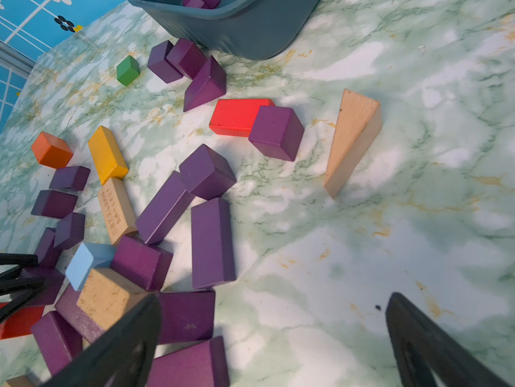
the bin seen at x=256, y=34 distance from fingertips (cm) ... 19.6
